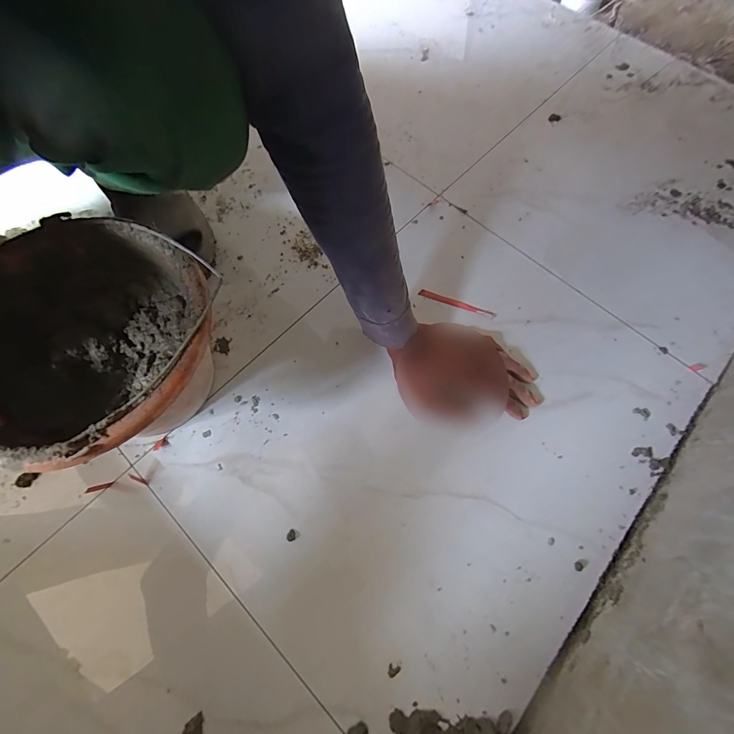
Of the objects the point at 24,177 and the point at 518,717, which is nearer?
the point at 518,717

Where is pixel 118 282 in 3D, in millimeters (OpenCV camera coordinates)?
(-269, -91, 385)

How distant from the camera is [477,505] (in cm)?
42.8

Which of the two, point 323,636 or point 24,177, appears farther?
point 24,177

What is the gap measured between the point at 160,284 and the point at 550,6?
997 millimetres

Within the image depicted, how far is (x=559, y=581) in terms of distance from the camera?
0.407 m

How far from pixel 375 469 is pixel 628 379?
371 mm

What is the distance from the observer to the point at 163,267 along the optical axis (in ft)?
1.236

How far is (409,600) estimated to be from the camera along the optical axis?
0.393 m

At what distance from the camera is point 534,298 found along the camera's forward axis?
1.718ft

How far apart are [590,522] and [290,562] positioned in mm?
359

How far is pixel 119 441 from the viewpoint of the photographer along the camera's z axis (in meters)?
0.300

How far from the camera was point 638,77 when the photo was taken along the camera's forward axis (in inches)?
26.07

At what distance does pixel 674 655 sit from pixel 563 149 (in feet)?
2.361

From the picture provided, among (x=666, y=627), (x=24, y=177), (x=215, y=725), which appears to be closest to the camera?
(x=666, y=627)

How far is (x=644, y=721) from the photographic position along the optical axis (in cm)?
26.5

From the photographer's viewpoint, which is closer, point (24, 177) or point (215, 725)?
point (215, 725)

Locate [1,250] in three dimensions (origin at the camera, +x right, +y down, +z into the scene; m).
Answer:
(-0.375, -0.119, 0.364)

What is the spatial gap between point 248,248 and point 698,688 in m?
0.660

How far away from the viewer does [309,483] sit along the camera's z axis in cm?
43.7

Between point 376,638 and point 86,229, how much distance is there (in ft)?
1.736

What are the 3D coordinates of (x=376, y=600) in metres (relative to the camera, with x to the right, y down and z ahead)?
(0.010, 0.259, 0.393)

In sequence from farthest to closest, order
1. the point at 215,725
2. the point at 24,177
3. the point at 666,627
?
the point at 24,177 → the point at 215,725 → the point at 666,627
